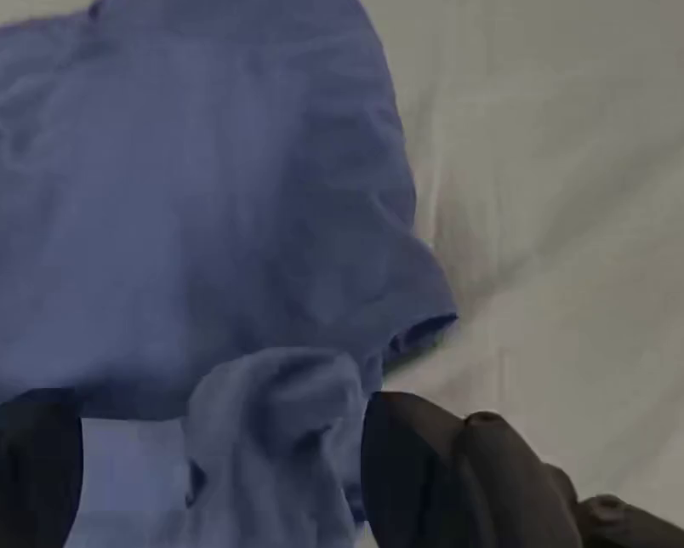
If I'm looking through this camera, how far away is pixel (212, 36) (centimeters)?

around 23.3 centimetres

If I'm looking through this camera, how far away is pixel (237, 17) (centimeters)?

around 23.7 centimetres

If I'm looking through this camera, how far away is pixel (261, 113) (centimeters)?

around 22.6 centimetres

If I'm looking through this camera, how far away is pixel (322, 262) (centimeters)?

around 20.7 centimetres

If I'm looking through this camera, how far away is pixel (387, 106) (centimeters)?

around 23.8 centimetres

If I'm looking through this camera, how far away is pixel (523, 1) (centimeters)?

around 29.8 centimetres

